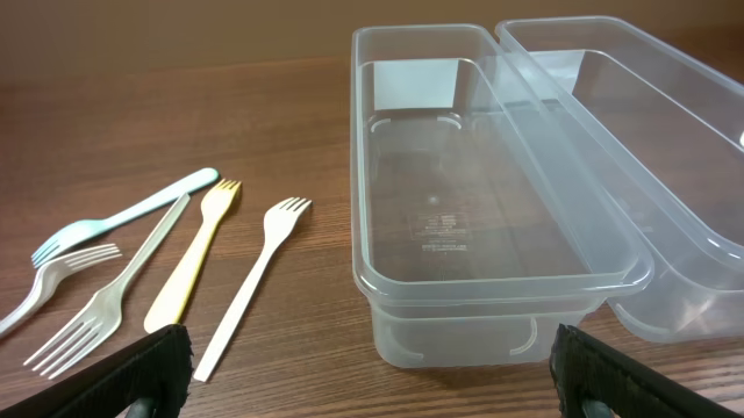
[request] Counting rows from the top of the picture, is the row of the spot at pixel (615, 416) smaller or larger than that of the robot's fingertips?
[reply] Larger.
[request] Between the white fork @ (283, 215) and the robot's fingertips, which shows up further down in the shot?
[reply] The robot's fingertips.
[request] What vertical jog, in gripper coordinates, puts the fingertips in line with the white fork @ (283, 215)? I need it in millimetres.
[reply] Down by 67 millimetres.
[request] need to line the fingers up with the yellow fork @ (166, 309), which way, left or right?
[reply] Left.
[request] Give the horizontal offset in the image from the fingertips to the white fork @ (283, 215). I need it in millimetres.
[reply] Left by 73 millimetres.
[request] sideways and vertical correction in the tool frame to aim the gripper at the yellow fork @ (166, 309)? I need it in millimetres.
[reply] Left by 142 millimetres / down by 103 millimetres.
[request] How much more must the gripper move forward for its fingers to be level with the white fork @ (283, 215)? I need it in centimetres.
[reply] 20.4 centimetres.
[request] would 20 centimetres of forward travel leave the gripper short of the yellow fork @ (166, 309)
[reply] No.
